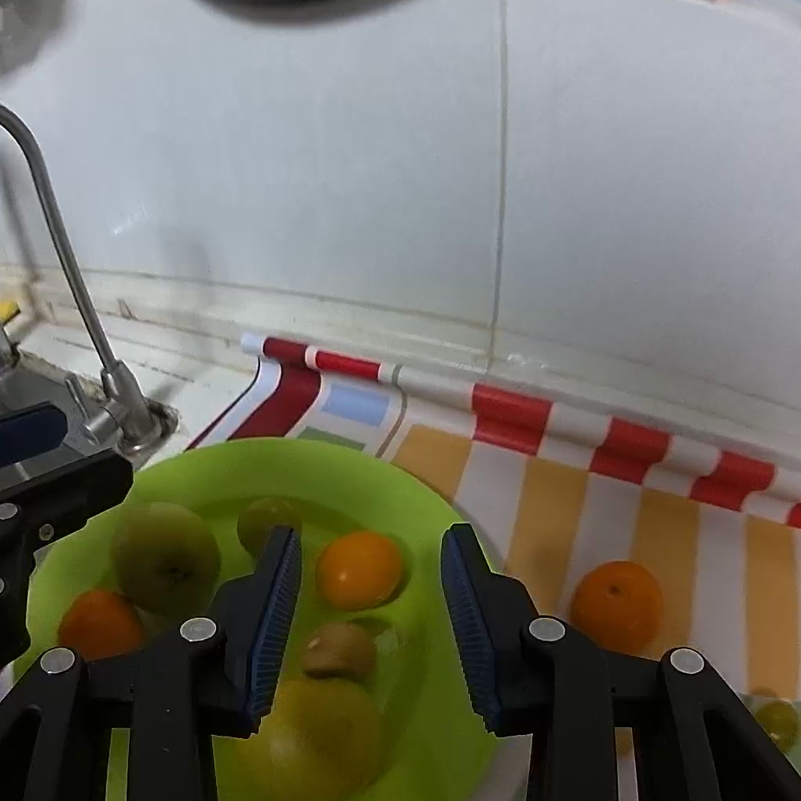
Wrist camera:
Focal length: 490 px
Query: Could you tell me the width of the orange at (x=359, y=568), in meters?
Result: Probably around 0.037 m.
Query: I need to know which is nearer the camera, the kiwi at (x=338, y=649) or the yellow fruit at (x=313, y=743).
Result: That's the yellow fruit.
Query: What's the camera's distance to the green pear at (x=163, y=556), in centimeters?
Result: It's 17.3 cm away.
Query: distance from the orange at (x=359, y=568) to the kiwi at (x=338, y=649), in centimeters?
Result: Around 3.5 cm, point to point.
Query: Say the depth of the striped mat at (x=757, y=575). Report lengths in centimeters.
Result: That's 18.2 cm.
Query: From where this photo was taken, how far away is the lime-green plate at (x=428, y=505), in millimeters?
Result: 221 mm.
